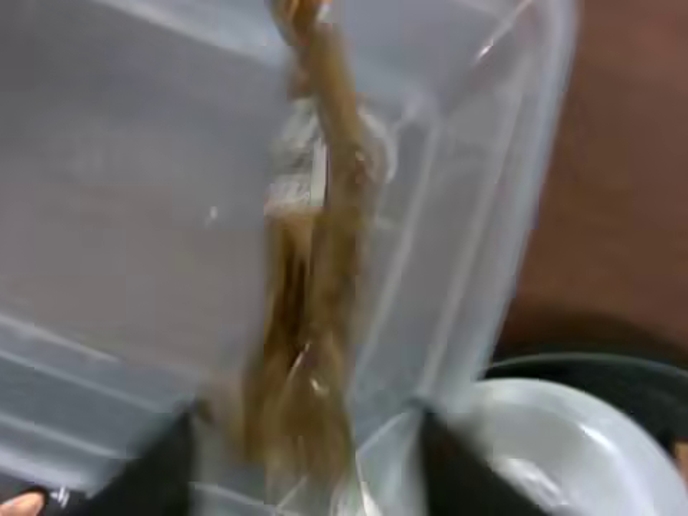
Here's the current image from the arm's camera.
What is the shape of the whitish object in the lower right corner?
It is round, although part of it lies outside the frame.
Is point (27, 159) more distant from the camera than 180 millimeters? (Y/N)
Y.
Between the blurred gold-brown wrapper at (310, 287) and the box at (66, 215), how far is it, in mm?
126 millimeters.
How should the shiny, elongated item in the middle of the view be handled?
It should be gripped gently and moved slowly, as it appears thin and could be crumpled or torn.
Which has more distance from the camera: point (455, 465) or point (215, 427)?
Point (215, 427).
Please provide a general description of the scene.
A translucent container fills much of the view, with a blurred, shiny golden-brown item in front of it. A brown surface is visible on the right, and a pale round dish sits near a dark rim in the lower right. Dark, blurred shapes, probably the gripper's fingers, appear along the bottom edge.
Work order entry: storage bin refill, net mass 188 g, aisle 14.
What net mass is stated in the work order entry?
The stated net mass is 188 g.
